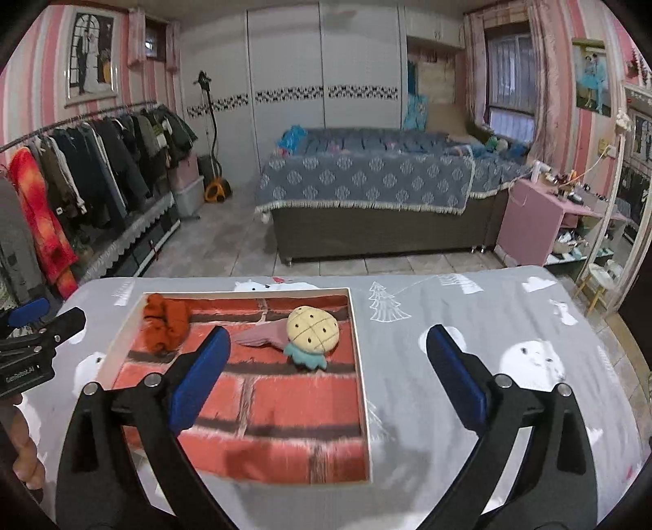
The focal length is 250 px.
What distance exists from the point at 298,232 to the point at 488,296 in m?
1.33

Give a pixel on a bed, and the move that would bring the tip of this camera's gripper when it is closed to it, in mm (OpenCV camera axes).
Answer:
(367,184), offset (238, -469, 1260)

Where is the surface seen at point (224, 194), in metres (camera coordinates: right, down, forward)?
(-1.255, -0.802, 2.875)

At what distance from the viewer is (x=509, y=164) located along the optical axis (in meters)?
1.34

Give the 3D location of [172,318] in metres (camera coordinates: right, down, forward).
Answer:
(-0.212, 0.082, 0.297)

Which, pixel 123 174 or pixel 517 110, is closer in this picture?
pixel 123 174

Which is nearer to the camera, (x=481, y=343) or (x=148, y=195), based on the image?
(x=481, y=343)

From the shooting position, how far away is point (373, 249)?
1657 mm

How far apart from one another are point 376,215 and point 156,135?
75.13 inches

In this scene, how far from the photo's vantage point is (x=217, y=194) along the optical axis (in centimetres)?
285.3

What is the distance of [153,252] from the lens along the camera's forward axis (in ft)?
6.15

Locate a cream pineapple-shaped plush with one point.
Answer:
(312,330)

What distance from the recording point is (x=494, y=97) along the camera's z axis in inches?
87.89

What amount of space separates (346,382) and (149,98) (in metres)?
3.39

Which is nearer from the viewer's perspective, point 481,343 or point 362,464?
point 362,464

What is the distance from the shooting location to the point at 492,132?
2294mm

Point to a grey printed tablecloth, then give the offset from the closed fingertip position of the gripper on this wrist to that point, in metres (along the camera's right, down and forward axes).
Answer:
[469,326], offset (0.191, 0.054, 0.160)

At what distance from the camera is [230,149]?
3.07 m

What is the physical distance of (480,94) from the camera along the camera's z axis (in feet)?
7.33

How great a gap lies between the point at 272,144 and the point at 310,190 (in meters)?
2.16
